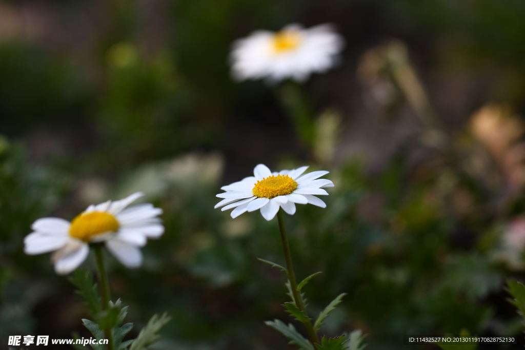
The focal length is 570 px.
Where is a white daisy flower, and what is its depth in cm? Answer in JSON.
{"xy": [97, 230], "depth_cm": 14.5}
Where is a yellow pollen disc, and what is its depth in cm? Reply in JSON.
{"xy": [92, 225], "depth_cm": 14.5}
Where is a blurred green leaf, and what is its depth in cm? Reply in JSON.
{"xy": [87, 290], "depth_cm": 14.6}
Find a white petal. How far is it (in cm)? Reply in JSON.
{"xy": [138, 214], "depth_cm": 15.6}
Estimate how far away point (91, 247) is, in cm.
14.6
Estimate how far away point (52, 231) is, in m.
0.148
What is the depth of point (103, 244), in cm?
14.7
